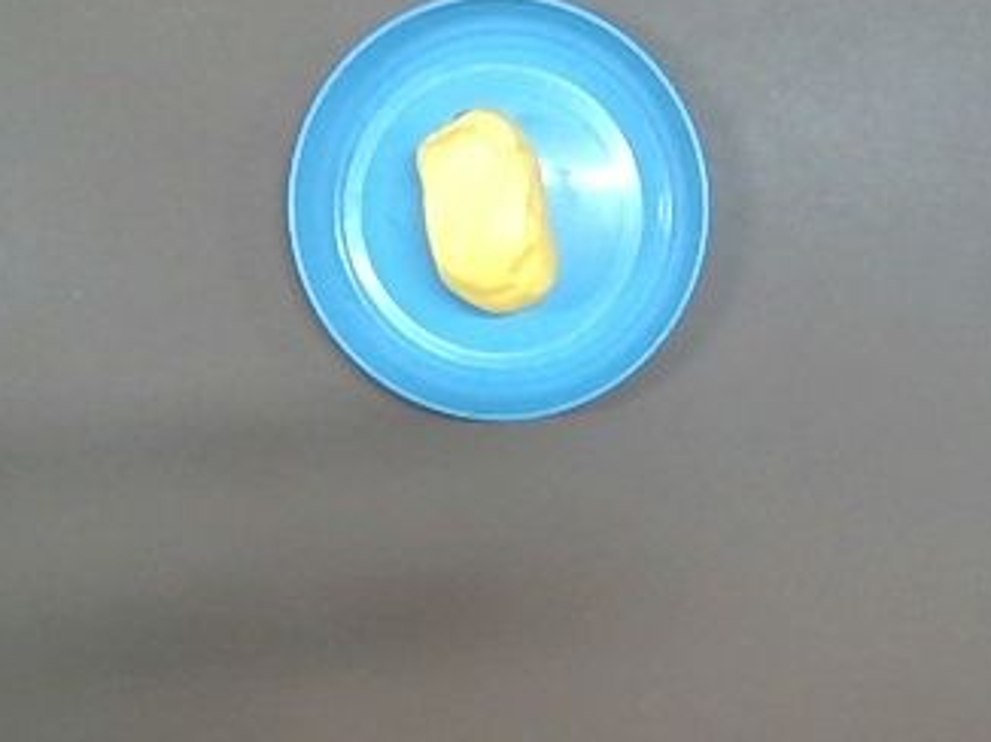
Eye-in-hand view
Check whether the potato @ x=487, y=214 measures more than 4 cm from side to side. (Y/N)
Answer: Y.
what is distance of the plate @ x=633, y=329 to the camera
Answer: 56.9 cm, roughly.
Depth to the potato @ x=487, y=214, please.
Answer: 52.3 cm from the camera.
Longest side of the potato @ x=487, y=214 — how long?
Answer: I'd put the potato @ x=487, y=214 at 9.0 cm.
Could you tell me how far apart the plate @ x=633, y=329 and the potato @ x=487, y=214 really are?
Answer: They're about 9.4 cm apart.
